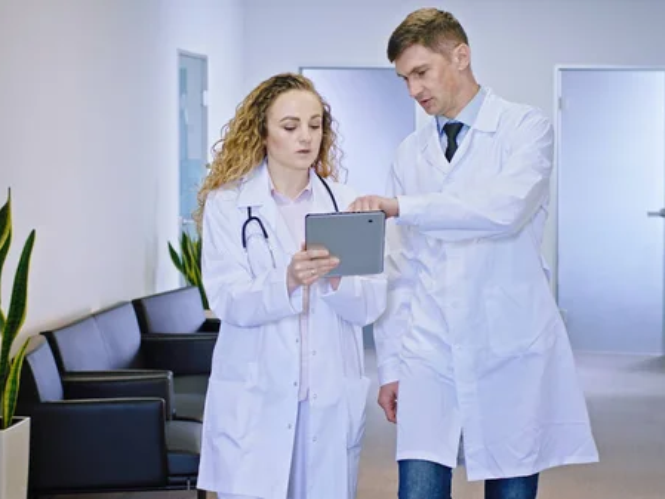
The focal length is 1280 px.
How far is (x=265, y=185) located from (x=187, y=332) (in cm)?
354

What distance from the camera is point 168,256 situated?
7064mm

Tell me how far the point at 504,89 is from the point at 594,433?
135 inches

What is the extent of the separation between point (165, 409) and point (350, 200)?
1735 millimetres

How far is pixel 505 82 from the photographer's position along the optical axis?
358 inches

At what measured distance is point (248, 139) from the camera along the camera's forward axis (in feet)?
9.01

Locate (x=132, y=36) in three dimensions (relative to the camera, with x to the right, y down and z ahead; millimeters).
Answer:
(-972, -1037, 6253)

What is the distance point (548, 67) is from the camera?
906cm

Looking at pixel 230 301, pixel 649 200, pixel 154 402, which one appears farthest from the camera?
pixel 649 200

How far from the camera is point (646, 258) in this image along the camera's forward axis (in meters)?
9.13

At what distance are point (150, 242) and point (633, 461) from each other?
105 inches

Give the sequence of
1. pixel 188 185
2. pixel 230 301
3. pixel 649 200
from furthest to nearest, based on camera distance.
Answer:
pixel 649 200 → pixel 188 185 → pixel 230 301

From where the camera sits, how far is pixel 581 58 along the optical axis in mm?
9050

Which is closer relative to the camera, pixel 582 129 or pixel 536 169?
pixel 536 169

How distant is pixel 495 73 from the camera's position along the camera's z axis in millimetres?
9087

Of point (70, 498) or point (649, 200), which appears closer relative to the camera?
point (70, 498)

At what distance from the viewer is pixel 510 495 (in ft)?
8.98

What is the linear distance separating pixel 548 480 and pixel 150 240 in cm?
248

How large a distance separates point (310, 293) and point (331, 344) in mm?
114

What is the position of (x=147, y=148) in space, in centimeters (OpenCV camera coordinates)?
(-94, -51, 656)

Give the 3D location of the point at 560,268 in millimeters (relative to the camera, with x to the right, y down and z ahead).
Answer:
(1649, 139, 9232)

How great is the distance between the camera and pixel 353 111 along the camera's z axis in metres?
9.67

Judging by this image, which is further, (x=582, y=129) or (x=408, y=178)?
(x=582, y=129)
